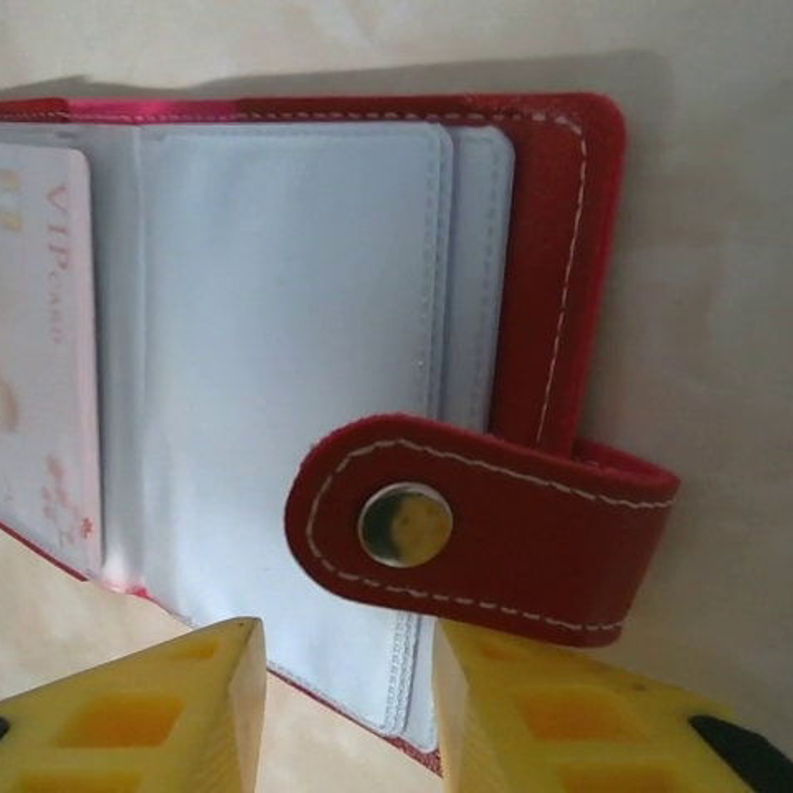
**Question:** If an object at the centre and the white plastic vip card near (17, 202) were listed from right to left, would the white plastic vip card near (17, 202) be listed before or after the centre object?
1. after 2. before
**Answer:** 1

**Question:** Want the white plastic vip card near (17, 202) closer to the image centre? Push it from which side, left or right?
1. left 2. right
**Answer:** 1

